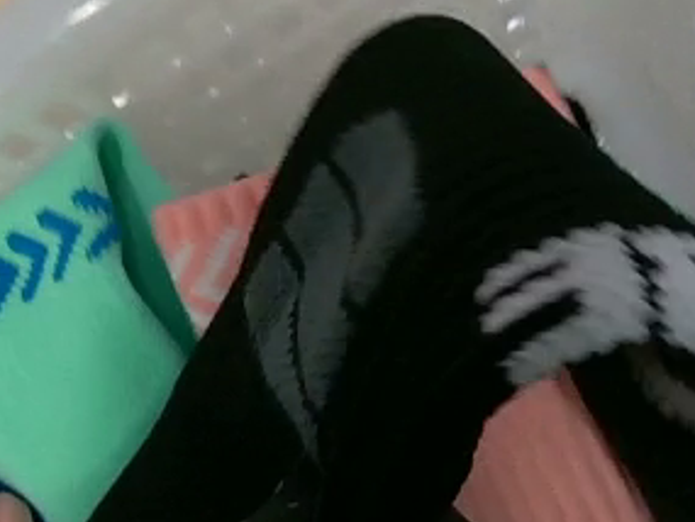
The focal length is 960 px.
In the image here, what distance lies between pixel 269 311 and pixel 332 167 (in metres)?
0.024

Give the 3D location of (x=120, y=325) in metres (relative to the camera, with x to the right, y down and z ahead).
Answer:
(-0.039, 0.011, 0.166)

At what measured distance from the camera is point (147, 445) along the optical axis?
6.13 inches

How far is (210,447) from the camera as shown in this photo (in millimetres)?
146

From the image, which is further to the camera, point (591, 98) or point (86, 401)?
point (591, 98)

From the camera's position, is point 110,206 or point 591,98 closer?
point 110,206

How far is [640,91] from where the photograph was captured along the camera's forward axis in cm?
22.8

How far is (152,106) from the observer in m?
0.175

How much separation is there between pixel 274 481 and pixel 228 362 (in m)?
0.022

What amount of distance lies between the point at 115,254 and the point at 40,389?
0.029m

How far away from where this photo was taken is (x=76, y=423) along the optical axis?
0.170 metres

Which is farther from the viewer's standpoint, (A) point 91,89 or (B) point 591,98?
(B) point 591,98

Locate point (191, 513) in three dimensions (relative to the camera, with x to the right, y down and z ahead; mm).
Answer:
(-24, 38, 144)

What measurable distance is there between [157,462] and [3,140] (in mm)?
63

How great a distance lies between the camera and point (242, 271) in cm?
15.1

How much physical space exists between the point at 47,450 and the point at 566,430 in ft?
0.308

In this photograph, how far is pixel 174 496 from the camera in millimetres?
147

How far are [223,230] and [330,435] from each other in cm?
6.2

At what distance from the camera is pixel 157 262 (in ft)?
0.552

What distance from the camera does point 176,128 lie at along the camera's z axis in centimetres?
18.2

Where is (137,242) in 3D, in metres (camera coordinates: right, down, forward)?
(-0.036, -0.003, 0.168)
